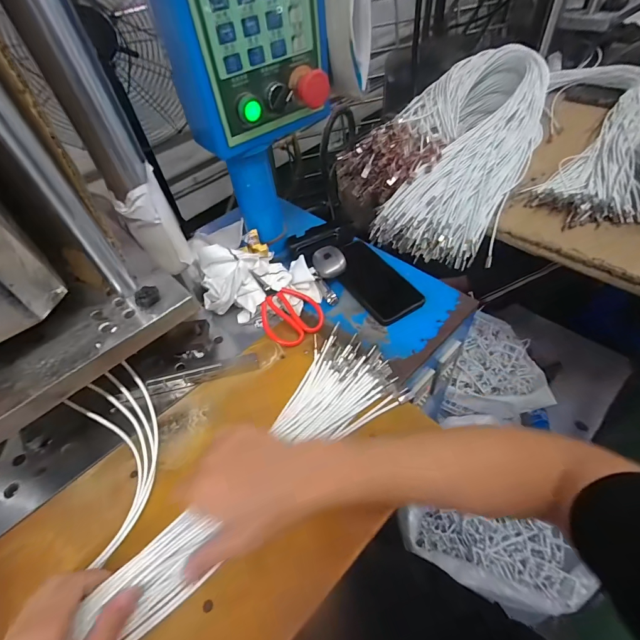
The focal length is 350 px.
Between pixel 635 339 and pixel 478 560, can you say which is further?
pixel 635 339

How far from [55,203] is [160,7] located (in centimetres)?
20.9

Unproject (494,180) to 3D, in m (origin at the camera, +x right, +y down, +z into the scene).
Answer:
(0.310, -0.249, 0.623)

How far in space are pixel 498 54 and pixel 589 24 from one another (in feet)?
1.38

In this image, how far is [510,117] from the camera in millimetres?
642

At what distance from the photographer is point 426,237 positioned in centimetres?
62.9

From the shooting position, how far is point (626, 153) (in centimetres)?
64.0

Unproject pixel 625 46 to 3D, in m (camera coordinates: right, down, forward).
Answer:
(0.875, -0.783, 1.002)

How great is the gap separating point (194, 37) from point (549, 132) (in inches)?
32.42

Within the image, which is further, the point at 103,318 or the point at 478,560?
the point at 478,560

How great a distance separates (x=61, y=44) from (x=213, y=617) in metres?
0.50

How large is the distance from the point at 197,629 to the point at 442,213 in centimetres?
63.4

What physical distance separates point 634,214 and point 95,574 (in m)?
0.87

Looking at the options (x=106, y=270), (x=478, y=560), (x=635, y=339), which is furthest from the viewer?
(x=635, y=339)

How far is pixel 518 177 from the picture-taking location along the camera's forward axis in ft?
2.21

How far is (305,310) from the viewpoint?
1.638 ft

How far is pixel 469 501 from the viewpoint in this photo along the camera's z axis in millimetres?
316

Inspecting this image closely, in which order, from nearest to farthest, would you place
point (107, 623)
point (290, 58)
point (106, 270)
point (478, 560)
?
point (107, 623) < point (106, 270) < point (290, 58) < point (478, 560)

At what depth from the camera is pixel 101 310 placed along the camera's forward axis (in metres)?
0.37

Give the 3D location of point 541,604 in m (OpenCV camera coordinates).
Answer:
(0.344, 0.442, 0.544)

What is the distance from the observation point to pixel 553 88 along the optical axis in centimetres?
91.6

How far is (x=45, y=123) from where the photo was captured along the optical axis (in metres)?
0.27

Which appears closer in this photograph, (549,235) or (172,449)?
(172,449)
